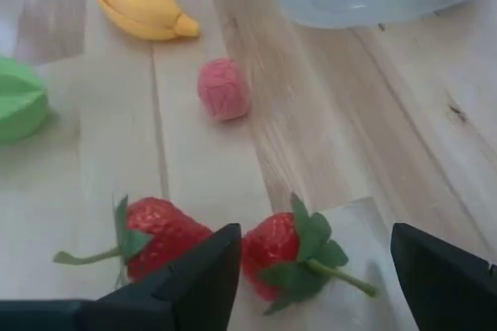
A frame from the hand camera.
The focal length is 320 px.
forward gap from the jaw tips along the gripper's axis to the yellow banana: 110 mm.
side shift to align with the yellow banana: Left 89 mm.
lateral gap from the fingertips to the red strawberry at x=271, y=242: Left 16 mm.
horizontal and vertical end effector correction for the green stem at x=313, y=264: Left 1 mm, down 13 mm.
